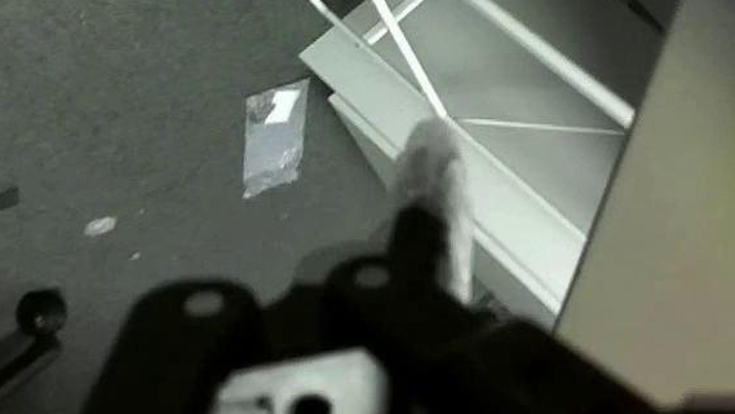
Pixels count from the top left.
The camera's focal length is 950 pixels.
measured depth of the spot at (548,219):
1152 millimetres
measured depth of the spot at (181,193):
1269 millimetres
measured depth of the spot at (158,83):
1138 millimetres
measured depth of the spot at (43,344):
1228 millimetres
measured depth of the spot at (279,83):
1259 millimetres
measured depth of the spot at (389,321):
109 millimetres
